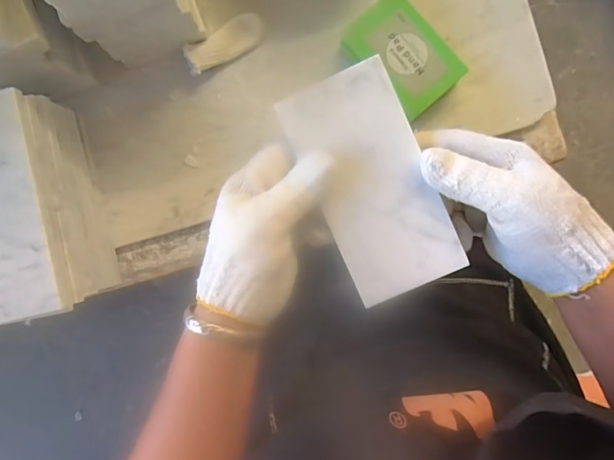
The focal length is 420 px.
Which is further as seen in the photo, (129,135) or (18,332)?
(18,332)

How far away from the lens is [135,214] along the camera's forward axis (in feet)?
1.214

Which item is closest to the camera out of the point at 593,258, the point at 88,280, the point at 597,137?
the point at 593,258

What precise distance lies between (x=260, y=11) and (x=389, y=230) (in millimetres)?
241

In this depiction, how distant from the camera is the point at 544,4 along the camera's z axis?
1.140 m

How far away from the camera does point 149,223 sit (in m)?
0.371

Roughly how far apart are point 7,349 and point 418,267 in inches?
54.11

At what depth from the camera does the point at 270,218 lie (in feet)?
0.849

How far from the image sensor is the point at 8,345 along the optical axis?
1.214 m

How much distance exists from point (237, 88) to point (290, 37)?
6.5 centimetres

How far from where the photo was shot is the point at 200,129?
371 mm

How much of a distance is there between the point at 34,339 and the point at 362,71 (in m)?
1.327

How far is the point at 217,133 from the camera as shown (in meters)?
0.373

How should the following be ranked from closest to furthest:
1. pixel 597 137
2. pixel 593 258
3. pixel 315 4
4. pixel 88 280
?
pixel 593 258 → pixel 88 280 → pixel 315 4 → pixel 597 137

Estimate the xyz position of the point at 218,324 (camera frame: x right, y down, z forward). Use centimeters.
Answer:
(-5.8, 6.2, 27.2)

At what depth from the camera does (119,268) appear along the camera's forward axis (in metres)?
0.379

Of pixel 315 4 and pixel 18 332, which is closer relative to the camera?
pixel 315 4

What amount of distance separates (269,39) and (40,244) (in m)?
0.250

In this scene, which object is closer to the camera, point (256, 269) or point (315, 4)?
point (256, 269)

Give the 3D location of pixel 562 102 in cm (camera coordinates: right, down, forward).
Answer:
(72.7, -36.1, 118.4)

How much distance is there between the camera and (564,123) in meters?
1.184

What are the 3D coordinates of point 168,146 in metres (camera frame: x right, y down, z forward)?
(-0.124, -0.075, 0.372)

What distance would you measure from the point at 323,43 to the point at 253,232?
208 mm
